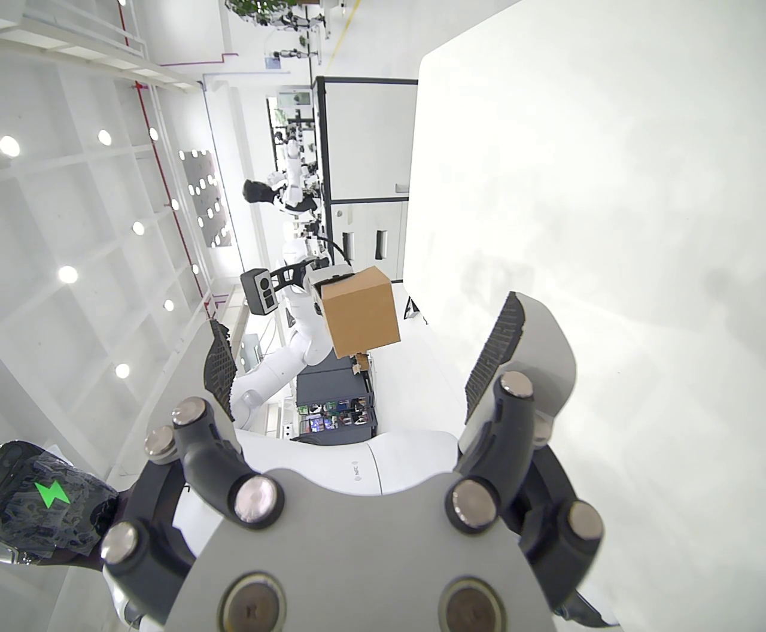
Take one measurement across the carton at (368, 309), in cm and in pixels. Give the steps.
Actual size ≈ 8.3 cm
Edges: (327, 323), (394, 301)
Size in the image = √((394 - 327)² + (323 - 301)²) = 71 px
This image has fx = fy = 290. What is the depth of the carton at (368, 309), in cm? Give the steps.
Depth = focal length · actual size / size in the image = 290 · 8.3 / 71 = 33.9 cm
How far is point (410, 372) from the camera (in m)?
3.499
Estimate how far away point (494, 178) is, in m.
0.431
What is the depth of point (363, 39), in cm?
334.4
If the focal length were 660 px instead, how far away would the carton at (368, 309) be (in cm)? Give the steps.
Depth = focal length · actual size / size in the image = 660 · 8.3 / 71 = 77.2 cm
